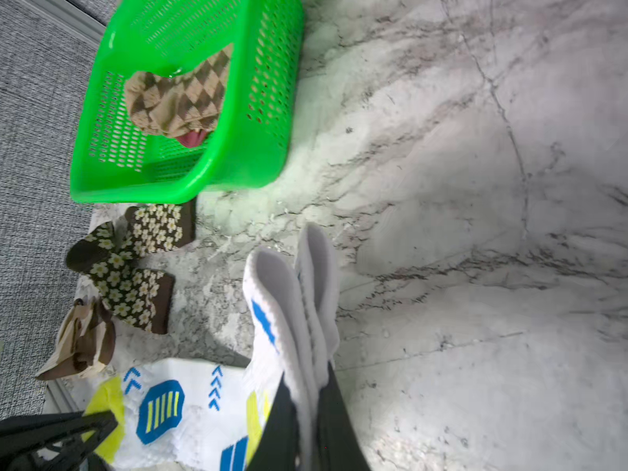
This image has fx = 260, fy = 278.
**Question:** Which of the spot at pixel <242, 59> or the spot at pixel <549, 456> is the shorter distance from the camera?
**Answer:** The spot at pixel <549, 456>.

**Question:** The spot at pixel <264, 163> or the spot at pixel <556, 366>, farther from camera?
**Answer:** The spot at pixel <264, 163>.

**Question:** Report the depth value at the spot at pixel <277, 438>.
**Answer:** ~0.064 meters.

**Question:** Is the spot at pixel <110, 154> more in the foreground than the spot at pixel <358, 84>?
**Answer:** No.

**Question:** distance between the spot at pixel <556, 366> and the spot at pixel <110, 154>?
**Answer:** ~0.546 meters.

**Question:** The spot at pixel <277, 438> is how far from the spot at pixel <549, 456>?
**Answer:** ~0.156 meters.

